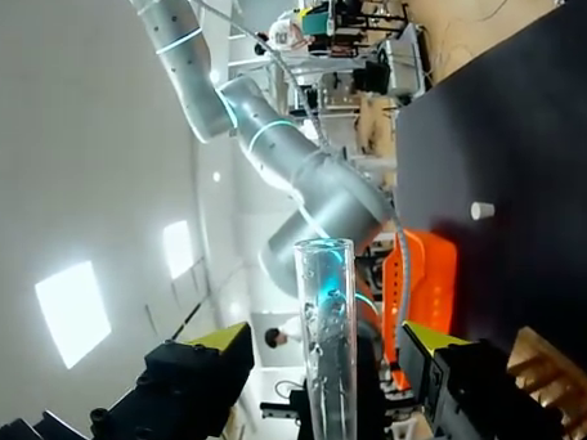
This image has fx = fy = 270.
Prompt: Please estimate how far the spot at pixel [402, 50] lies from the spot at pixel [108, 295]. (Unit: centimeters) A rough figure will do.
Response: 301

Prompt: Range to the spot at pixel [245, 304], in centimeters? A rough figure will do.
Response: 539

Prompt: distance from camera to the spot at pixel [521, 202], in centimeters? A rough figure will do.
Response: 22

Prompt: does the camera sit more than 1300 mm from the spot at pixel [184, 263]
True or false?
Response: True.

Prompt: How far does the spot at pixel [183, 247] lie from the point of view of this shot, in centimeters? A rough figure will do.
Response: 323

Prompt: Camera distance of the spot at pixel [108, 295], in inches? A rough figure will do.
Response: 71

